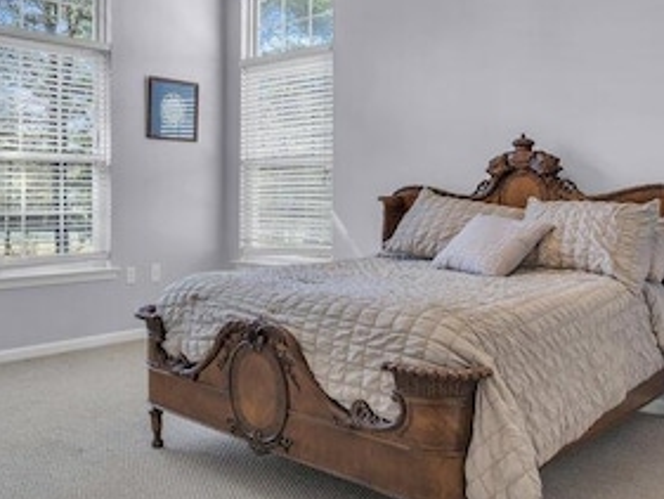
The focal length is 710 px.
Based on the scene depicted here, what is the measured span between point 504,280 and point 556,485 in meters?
0.78

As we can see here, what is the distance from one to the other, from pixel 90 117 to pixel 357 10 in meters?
1.87

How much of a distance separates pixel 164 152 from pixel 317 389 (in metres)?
3.06

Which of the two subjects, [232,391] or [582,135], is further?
[582,135]

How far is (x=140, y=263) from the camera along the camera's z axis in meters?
4.79

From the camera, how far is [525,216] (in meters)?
3.50

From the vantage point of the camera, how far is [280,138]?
502 cm

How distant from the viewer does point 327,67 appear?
4.75 metres

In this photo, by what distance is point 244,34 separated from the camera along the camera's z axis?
5150 millimetres

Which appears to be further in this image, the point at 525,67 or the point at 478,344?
the point at 525,67

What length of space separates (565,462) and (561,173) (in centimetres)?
149

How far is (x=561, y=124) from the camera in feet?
12.3

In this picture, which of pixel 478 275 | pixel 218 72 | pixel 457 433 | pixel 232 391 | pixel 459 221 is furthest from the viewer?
pixel 218 72

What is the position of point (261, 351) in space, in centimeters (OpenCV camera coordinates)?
(-25, 34, 244)

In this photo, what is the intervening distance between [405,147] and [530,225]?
128 centimetres

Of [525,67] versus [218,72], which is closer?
[525,67]

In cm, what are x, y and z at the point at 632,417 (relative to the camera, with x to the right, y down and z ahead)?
(133, 74, 345)

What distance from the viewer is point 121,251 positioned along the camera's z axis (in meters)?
4.67

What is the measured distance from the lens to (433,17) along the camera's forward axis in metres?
4.17

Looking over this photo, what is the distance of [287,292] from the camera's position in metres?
2.48

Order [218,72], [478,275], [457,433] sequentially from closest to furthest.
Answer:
[457,433] → [478,275] → [218,72]

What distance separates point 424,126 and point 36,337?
2677 mm

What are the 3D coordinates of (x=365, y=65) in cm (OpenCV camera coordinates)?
(20, -118, 448)
